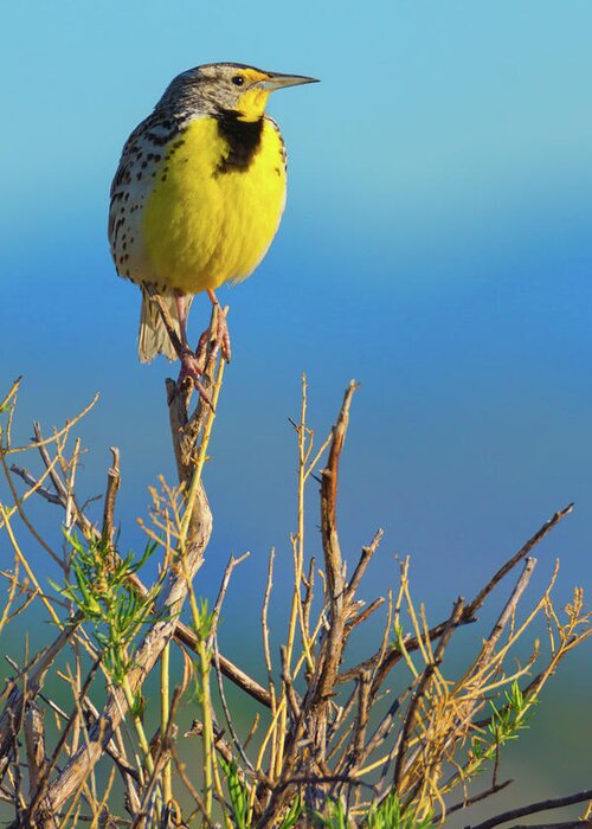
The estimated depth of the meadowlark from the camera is 74 centimetres.
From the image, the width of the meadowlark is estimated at 8 centimetres.
